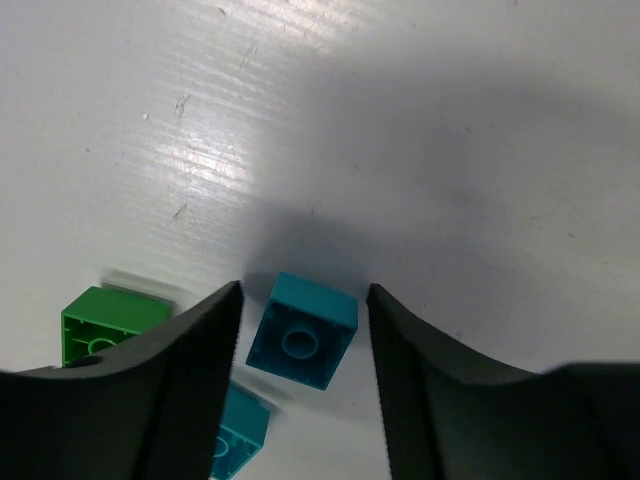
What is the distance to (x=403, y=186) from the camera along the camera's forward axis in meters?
0.132

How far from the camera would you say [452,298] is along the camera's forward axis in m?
0.148

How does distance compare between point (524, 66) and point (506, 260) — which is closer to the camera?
point (524, 66)

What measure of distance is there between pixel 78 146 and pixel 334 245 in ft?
0.316

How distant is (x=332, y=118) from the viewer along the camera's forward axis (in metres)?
0.126

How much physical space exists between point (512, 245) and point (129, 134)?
13.8 cm

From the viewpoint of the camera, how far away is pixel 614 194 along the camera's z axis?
128 mm

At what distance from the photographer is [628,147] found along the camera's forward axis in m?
0.122

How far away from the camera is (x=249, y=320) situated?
0.158m

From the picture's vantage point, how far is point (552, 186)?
12.9cm

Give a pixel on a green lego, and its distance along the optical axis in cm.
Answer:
(100,325), 14.9 cm

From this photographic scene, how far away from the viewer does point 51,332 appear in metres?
0.168

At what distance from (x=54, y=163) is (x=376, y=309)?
12.5 cm

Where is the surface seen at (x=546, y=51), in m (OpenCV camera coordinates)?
(0.067, -0.056, 0.114)

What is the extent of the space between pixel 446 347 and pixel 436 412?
0.024m

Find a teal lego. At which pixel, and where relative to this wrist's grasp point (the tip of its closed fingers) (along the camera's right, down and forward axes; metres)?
(303, 330), offset (0.001, 0.013, -0.011)

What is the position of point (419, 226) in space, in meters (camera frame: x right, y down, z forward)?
(0.035, -0.006, 0.137)

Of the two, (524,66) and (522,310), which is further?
(522,310)
